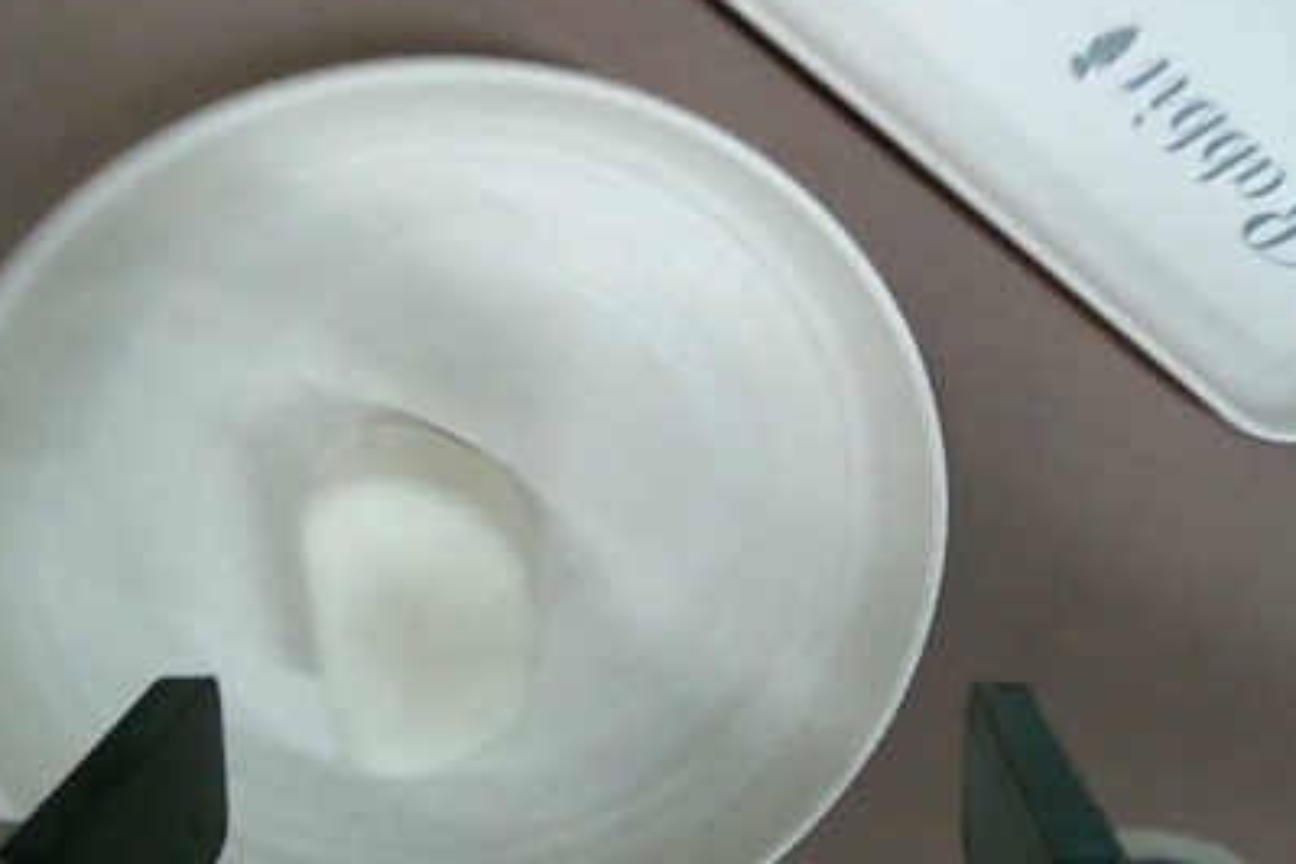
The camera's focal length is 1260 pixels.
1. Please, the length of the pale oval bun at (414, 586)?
Approx. 7.4cm.
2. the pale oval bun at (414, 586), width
Approx. 4.7cm.
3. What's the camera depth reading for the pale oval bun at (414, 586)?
Approx. 25.6cm.
